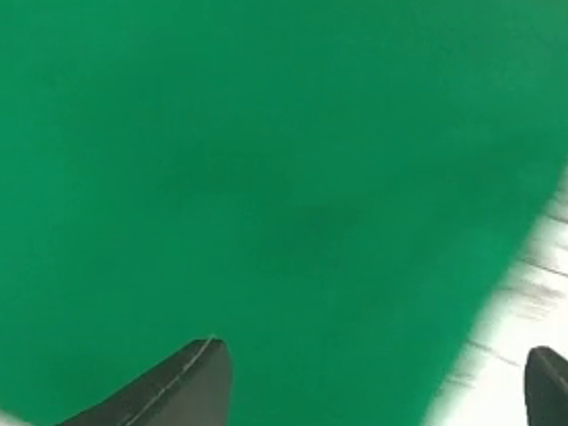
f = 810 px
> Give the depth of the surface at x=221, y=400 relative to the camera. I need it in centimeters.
The surface at x=221, y=400 sits about 14.9cm away.
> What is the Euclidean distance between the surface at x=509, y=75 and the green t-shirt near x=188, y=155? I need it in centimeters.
Estimated: 10.5cm.
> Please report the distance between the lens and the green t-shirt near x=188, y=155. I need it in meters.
The green t-shirt near x=188, y=155 sits about 0.260m away.
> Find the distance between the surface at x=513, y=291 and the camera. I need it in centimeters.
Around 26.0cm.
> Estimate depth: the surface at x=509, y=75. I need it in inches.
I'd estimate 10.0in.
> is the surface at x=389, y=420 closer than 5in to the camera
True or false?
false
